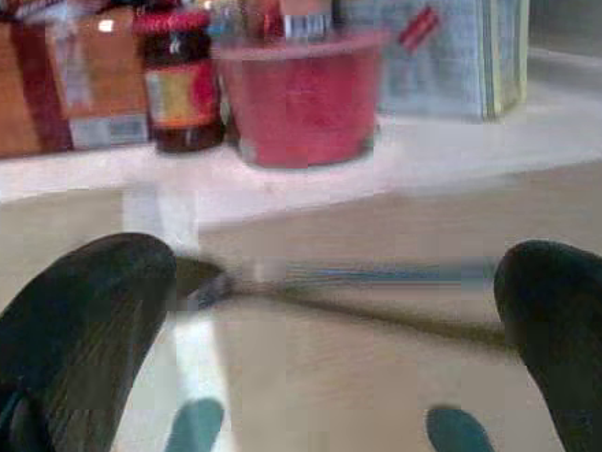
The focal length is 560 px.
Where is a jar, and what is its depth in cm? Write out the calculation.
Position in the image: (181, 81)
Opposite edges: (170, 11), (189, 151)
Apparent span = sqrt((189 - 170)^2 + (151 - 11)^2) = 141 px
Real span ≈ 10.6 cm
Depth = focal length * real span / apparent span = 560 * 10.6 / 141 = 42.1 cm
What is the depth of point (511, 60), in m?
0.444
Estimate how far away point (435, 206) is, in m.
0.307
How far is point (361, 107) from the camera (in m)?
0.376
